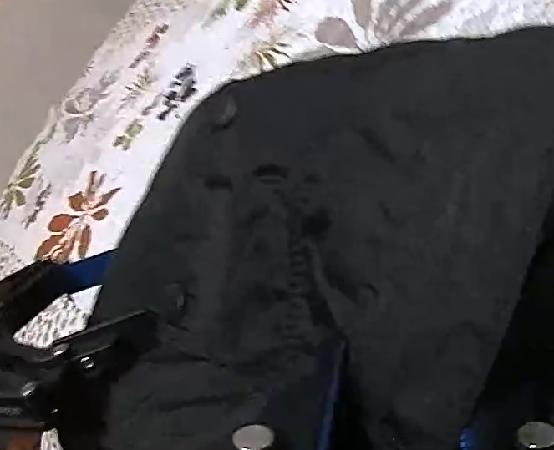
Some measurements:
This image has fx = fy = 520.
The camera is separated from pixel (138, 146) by 57.8 cm.
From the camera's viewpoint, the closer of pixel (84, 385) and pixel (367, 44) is pixel (84, 385).
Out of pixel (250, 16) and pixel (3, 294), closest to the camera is pixel (3, 294).
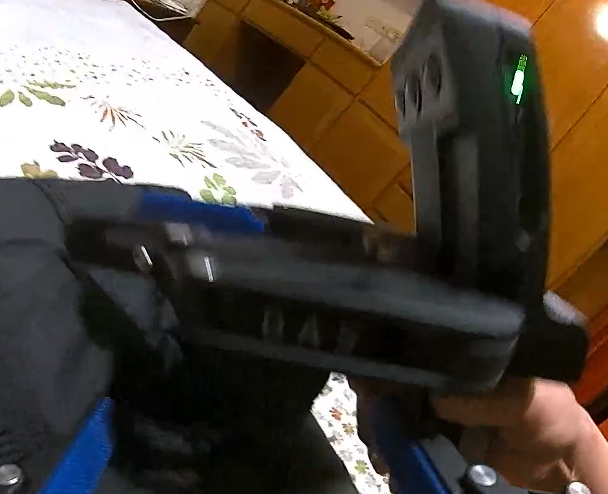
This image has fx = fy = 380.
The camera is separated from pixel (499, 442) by 11.5 cm.
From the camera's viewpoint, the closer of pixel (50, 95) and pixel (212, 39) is pixel (50, 95).
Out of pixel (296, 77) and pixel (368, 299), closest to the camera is pixel (368, 299).
